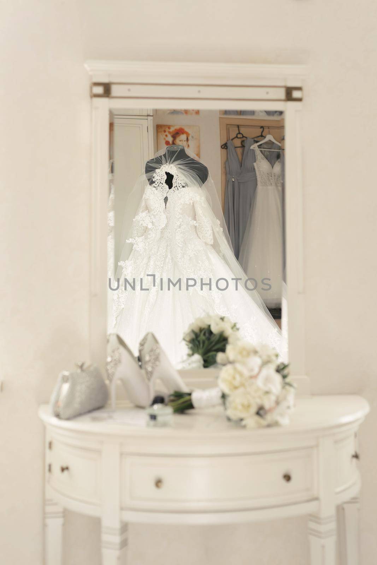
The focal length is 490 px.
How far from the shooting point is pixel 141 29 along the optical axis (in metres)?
1.96

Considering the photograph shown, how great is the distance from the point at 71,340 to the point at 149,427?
1.99ft

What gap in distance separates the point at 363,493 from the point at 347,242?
1017 mm

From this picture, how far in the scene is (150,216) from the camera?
1891mm

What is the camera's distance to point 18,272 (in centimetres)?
190

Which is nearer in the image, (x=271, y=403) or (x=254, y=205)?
(x=271, y=403)

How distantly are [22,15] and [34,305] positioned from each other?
3.72 feet

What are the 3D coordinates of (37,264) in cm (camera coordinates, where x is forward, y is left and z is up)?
(191, 58, 7)

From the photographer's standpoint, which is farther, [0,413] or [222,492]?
[0,413]

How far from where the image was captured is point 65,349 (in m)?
1.91

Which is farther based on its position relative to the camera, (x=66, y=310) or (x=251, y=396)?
(x=66, y=310)

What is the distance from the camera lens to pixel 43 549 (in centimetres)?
190

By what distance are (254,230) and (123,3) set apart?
105 centimetres

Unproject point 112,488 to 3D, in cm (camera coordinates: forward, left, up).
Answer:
(144, 22, -60)

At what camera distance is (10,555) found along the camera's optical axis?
1884mm

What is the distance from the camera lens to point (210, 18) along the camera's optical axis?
1.99m

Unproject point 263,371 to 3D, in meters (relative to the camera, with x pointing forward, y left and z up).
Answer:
(1.46, -0.22, -0.26)

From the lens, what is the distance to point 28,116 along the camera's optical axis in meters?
1.92

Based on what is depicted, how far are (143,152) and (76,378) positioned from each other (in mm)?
883

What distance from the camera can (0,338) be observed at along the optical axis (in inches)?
74.3

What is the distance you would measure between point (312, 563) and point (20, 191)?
1659 mm
